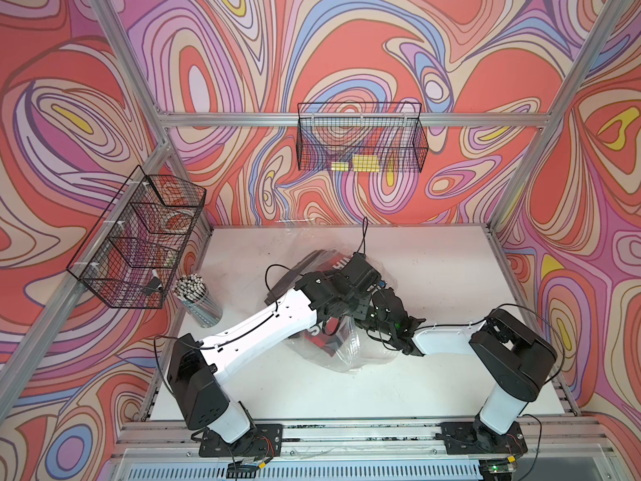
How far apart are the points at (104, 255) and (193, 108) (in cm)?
50.6
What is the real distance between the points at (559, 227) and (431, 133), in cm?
48.5
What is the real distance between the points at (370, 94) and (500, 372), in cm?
80.1
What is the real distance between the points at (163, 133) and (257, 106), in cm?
30.6
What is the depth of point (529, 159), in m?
1.012
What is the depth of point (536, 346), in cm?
49.8
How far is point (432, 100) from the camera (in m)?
0.903
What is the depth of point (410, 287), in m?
1.078
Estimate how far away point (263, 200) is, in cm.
117.6
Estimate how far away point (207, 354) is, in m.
0.431
